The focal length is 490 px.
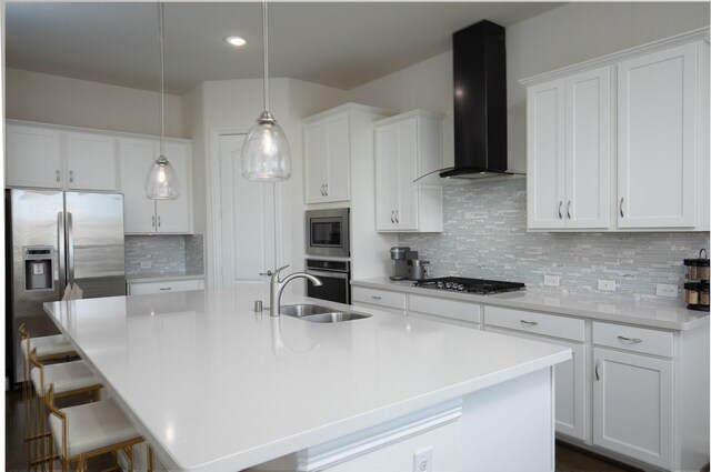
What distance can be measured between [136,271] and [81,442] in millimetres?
3858

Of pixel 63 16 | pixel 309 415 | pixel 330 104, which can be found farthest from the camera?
pixel 330 104

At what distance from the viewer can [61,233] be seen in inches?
163

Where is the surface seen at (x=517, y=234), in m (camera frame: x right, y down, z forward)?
(1.20, -0.01, 3.66)

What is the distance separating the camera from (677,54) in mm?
2504

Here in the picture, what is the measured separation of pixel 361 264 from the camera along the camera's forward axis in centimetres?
441

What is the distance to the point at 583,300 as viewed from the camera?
300cm

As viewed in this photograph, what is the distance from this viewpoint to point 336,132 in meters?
4.47

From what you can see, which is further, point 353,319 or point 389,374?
point 353,319

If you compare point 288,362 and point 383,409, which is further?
point 288,362

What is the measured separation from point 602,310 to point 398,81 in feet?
9.60

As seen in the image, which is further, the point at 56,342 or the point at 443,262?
the point at 443,262

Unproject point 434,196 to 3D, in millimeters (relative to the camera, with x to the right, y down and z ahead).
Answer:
(675, -340, 4191)

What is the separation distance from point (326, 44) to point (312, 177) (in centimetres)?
125

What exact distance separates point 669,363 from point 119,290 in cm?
421

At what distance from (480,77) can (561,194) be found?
113 centimetres

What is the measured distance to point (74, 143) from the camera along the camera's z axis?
4.60 meters

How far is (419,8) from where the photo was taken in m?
3.40

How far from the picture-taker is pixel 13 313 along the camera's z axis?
394cm

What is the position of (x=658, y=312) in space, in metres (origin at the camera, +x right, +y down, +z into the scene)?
(1.55, 0.39, 2.53)

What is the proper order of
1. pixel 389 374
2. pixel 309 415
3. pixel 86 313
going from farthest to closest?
pixel 86 313 > pixel 389 374 > pixel 309 415

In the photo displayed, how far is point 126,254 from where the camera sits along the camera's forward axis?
5.18m

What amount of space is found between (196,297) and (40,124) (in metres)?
2.54
